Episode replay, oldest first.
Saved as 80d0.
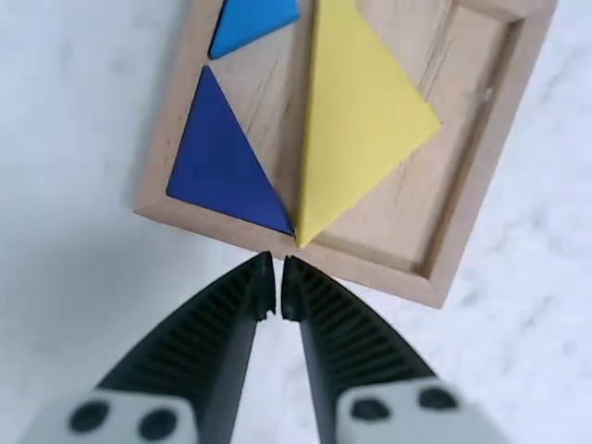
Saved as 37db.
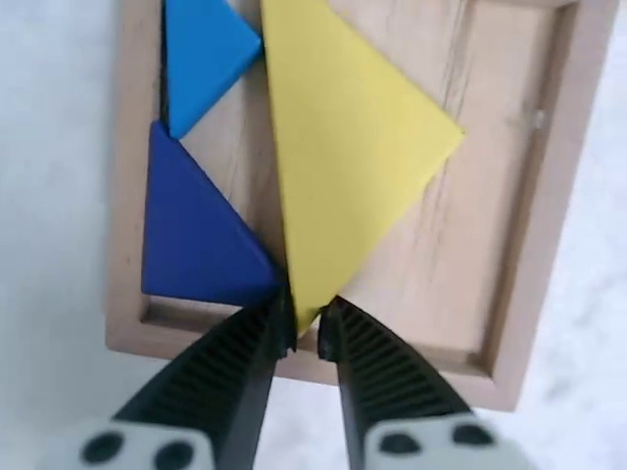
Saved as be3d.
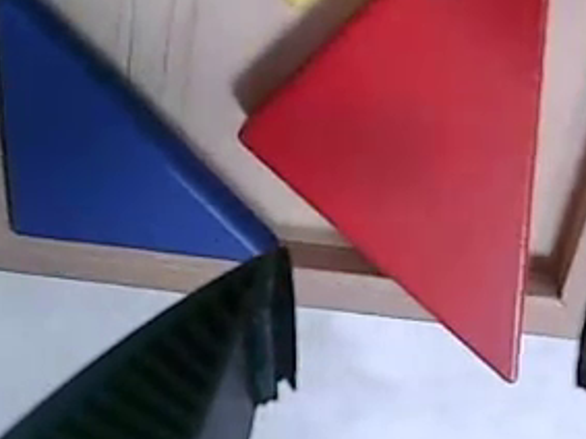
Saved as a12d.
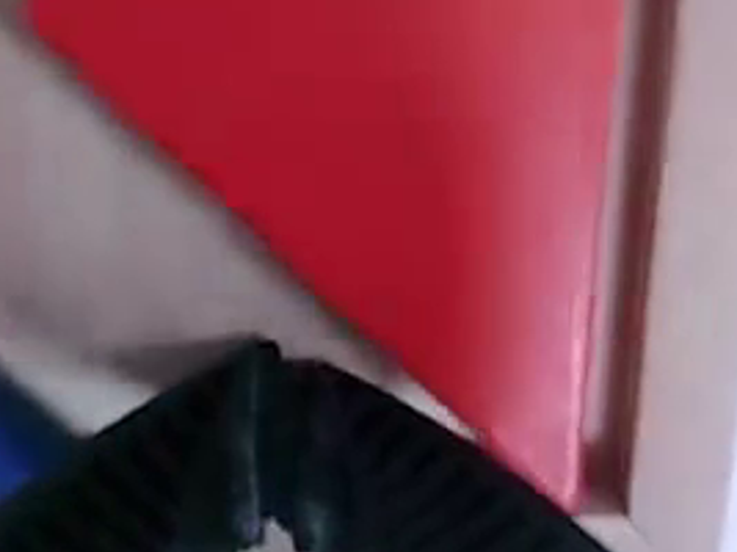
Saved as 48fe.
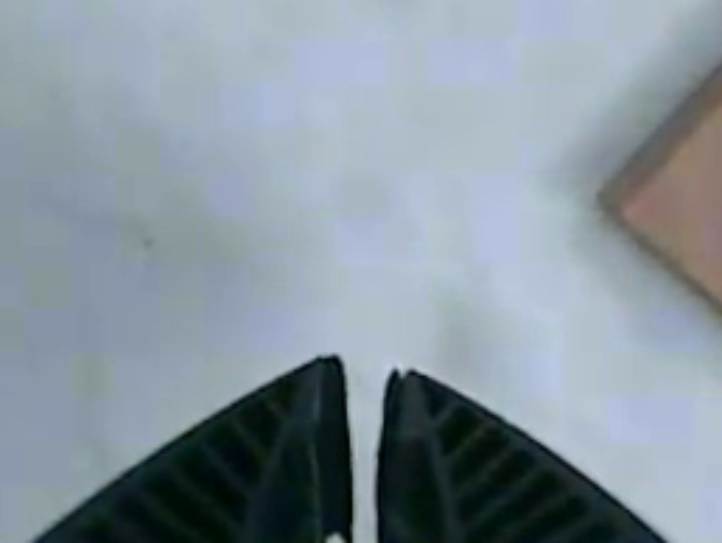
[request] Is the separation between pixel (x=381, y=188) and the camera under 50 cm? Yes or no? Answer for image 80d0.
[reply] Yes
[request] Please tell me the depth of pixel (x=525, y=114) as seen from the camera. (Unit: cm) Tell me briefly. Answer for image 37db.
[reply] Somewhere near 11.6 cm.
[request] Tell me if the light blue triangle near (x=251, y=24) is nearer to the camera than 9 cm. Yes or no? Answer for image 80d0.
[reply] No
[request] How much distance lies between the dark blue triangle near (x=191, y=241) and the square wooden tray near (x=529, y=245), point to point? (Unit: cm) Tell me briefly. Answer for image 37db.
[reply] About 9.6 cm.
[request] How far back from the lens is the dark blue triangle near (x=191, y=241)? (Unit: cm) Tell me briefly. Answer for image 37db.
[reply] 13.0 cm or so.
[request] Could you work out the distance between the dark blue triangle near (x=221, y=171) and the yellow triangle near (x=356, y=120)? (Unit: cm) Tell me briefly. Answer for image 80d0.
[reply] ~6.1 cm
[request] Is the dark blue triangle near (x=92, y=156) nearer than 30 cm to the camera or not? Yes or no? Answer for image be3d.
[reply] Yes
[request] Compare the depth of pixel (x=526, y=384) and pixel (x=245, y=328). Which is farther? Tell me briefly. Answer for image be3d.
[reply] Pixel (x=526, y=384).
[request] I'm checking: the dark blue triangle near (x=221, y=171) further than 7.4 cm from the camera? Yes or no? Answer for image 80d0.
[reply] Yes
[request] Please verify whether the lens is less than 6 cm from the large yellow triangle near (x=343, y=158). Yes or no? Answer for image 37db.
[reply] No
